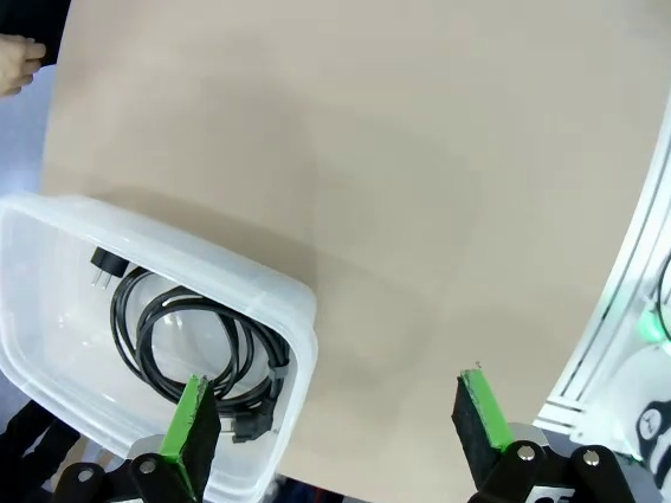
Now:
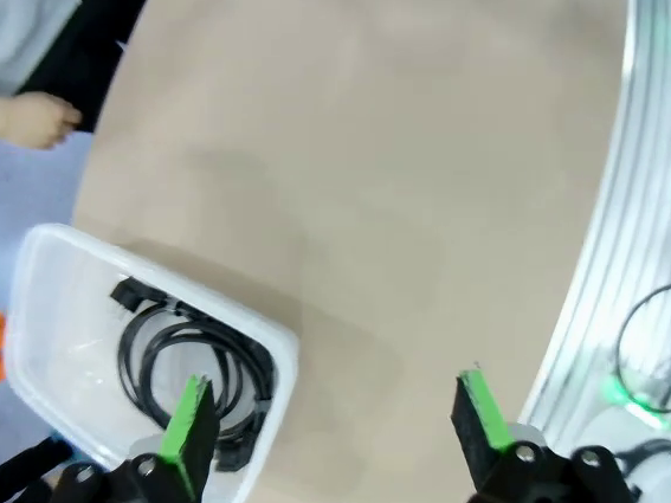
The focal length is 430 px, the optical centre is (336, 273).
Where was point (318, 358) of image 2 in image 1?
[339, 312]
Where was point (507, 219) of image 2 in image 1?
[560, 149]
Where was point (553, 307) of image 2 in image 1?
[607, 253]
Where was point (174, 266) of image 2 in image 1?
[162, 216]
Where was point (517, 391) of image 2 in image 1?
[562, 344]
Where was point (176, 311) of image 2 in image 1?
hidden
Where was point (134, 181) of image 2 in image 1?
[104, 120]
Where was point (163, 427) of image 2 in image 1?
[171, 399]
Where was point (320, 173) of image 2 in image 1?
[328, 93]
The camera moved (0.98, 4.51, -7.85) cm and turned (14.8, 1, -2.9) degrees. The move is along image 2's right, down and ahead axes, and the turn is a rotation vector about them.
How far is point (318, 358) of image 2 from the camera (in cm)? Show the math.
Match in image 1: (339, 312)
Lens distortion: small
Corrected for the turn = (339, 312) rotated by (-14.8, -1, 2.9) degrees = (326, 429)
Disparity in y = 429 - 358 = 71 px
Pixels from centre = 429 - 273 = 156 px
Depth = (focal length * move down - pixels from centre * move ahead) / disparity = (430 * 4.51 - 156 * (-7.85)) / 71 = (1939.3 - (-1224.6)) / 71 = 3163.9 / 71 = 44.6 cm
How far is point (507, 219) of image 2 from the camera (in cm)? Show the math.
Match in image 1: (560, 149)
Lens distortion: too large to triangulate
Depth: about 40.9 cm
